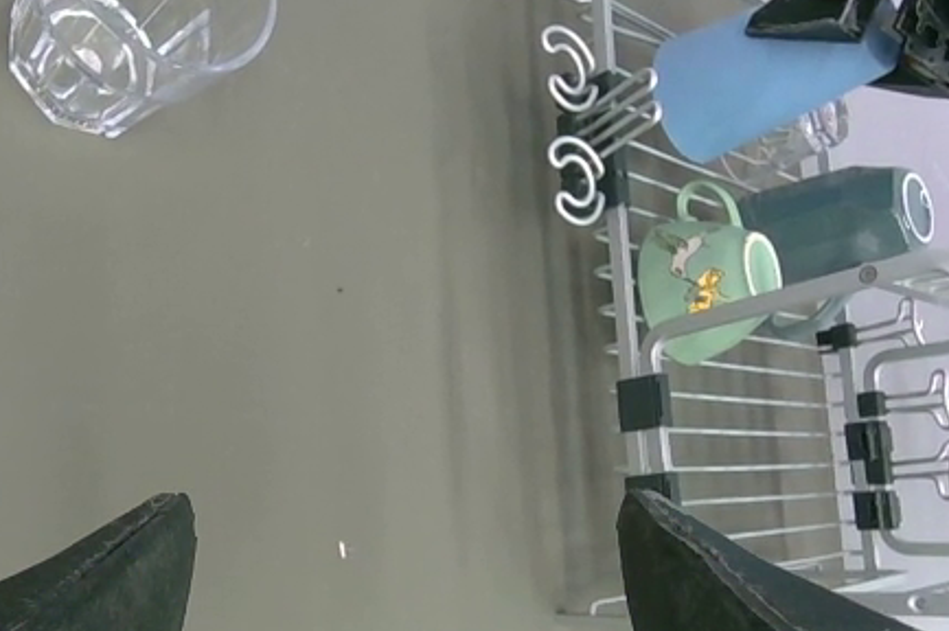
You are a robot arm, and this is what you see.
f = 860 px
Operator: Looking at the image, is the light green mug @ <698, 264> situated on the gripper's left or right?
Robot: Right, that's it.
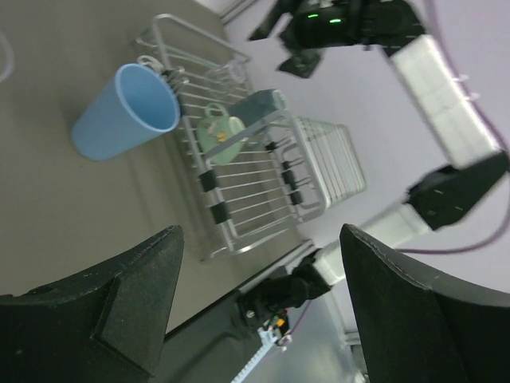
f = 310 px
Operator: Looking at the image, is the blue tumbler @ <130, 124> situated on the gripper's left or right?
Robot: Left, that's it.
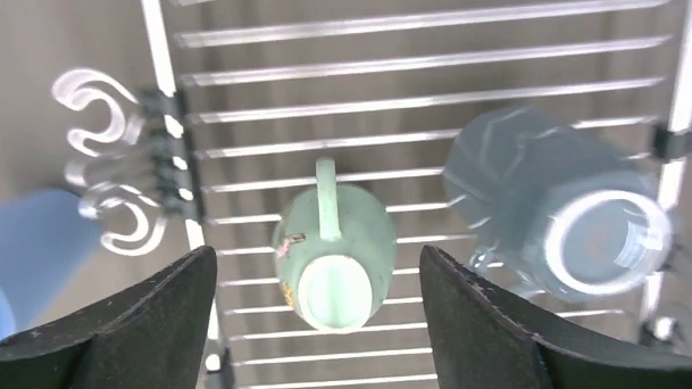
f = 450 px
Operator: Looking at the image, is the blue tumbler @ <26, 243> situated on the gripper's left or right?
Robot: Left, that's it.
